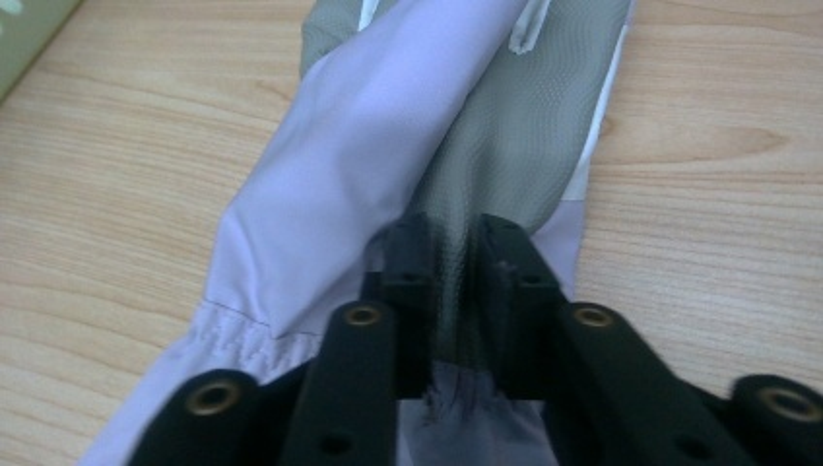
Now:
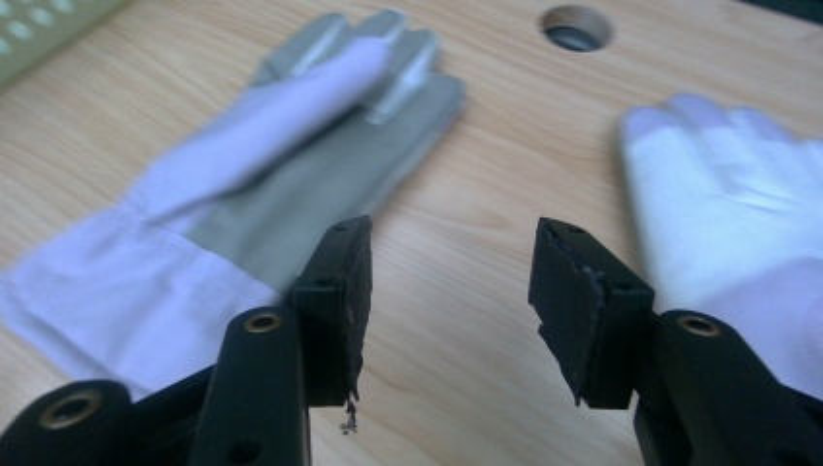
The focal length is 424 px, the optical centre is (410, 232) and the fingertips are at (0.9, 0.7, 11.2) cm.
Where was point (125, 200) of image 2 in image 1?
[202, 307]
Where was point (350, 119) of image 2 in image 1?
[500, 53]
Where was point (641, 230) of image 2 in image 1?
out of view
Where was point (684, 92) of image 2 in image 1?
out of view
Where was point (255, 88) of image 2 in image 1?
[320, 57]
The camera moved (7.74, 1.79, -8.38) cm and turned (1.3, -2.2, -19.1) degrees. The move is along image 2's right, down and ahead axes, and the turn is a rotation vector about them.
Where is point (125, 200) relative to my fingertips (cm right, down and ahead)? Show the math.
In image 1: (202, 307)
Lens distortion: small
With the camera's turn undone = (202, 307) rotated by (-1.3, 2.2, 19.1) degrees = (207, 247)
Disparity in x = 207 - 125 = 82 px
Pixels from centre = 207 - 410 = -203 px
Depth = (focal length · move right - pixels from centre · move ahead) / disparity = (424 · 7.74 - (-203) · (-8.38)) / 82 = (3281.76 - 1701.14) / 82 = 1580.62 / 82 = 19.3 cm
Right of the camera ≈ -13.2 cm
Down from the camera ≈ -1.5 cm
Offset = (right, down, depth) - fingertips = (-13.2, -1.5, 19.3) - (0.9, 0.7, 11.2) = (-14.1, -2.2, 8.1) cm
Would the fingertips close on that exact spot? no
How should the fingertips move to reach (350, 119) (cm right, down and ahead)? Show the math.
In image 1: (500, 53)
Lens distortion: small
With the camera's turn undone = (500, 53) rotated by (-1.3, 2.2, 19.1) degrees = (568, 104)
Disparity in x = 568 - 350 = 218 px
Pixels from centre = 568 - 410 = 158 px
Depth = (focal length · move right - pixels from centre · move ahead) / disparity = (424 · 7.74 - 158 · (-8.38)) / 218 = (3281.76 - (-1324.04)) / 218 = 4605.8 / 218 = 21.1 cm
Right of the camera = (x - centre x) · depth / focal length = (350 - 410) · 21.1 / 424 = -3.0 cm
Down from the camera = (y - centre y) · depth / focal length = (119 - 232) · 21.1 / 424 = -5.6 cm
Offset = (right, down, depth) - fingertips = (-3.0, -5.6, 21.1) - (0.9, 0.7, 11.2) = (-3.9, -6.3, 9.9) cm
Would the fingertips close on that exact spot? no
